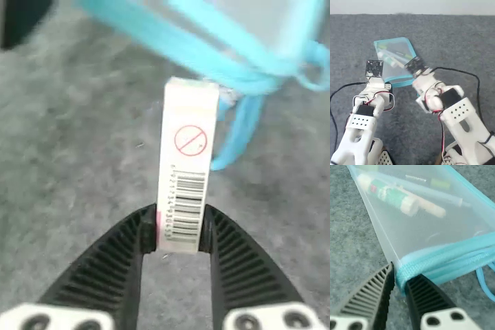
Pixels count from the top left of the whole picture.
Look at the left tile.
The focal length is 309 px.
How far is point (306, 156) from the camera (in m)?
0.22
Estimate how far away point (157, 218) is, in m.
0.12
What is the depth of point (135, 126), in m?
0.21
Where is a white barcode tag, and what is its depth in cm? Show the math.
Location: (186, 172)
Edge pixels: (159, 163), (209, 167)
Size in the image = √((209 - 159)² + (167 - 163)²) = 50 px
Physical size ≈ 1.7 cm
Depth = focal length · physical size / size in the image = 309 · 1.7 / 50 = 10.5 cm
